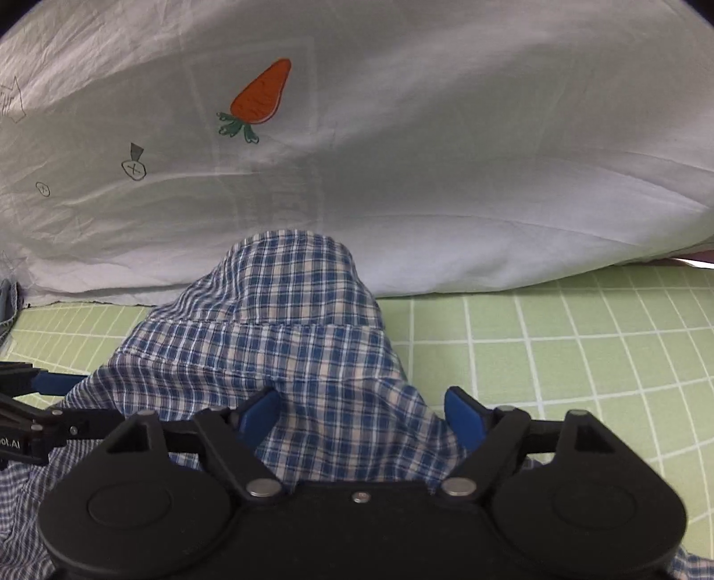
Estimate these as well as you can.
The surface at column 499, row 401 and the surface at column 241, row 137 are 0.223 metres apart.
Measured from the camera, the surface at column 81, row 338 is 0.313 metres away.
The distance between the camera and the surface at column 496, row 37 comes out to 0.110 metres.
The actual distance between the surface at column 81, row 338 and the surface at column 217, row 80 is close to 0.365 metres.
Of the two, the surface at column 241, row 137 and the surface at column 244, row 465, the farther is the surface at column 241, row 137.
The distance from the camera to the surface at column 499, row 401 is 0.193 metres.
